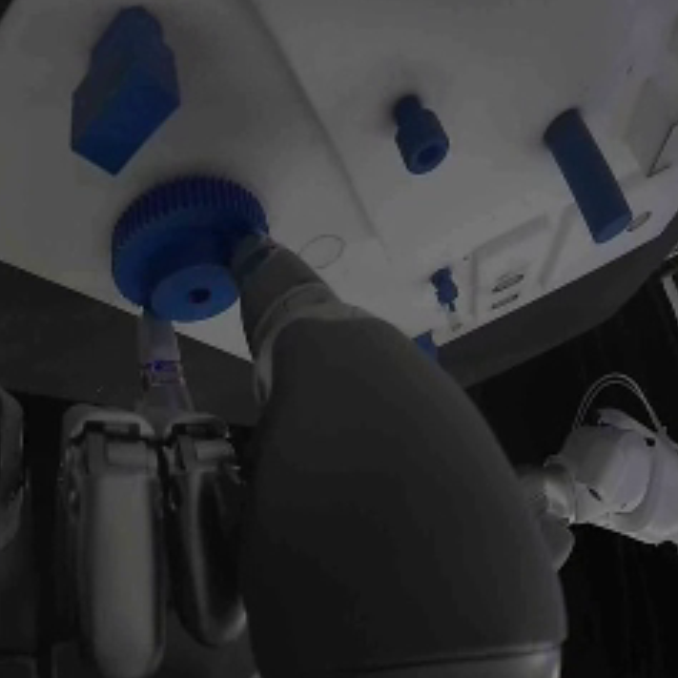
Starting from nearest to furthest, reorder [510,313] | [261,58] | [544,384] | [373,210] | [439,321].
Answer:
[261,58] → [373,210] → [439,321] → [510,313] → [544,384]

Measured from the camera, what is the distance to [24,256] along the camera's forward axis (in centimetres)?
10.8

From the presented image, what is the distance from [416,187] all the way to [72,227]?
0.411 feet

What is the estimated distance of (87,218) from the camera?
110 millimetres

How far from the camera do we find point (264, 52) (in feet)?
0.30

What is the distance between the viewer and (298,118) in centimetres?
11.3

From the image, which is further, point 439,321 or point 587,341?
point 587,341

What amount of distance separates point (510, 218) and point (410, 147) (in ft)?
0.47

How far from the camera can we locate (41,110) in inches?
2.89

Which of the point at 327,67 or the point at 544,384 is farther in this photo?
the point at 544,384

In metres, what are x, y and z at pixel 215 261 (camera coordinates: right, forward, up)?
(-0.040, 0.122, 0.021)

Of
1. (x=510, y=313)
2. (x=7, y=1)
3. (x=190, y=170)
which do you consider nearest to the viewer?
(x=7, y=1)

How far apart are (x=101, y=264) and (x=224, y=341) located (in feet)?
0.34

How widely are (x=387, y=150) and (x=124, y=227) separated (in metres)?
0.09

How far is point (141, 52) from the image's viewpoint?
2.36 inches

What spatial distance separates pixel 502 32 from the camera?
0.09 m

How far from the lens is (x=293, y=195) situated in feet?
0.47

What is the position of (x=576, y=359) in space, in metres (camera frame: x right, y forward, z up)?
(0.860, 1.273, -0.044)

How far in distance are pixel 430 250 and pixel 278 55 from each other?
140 mm

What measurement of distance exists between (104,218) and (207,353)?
12.8 cm

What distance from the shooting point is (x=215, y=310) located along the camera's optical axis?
0.15m

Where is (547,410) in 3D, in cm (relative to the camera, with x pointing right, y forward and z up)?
(72.6, 123.7, -18.2)

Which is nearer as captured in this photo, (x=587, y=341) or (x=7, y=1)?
(x=7, y=1)
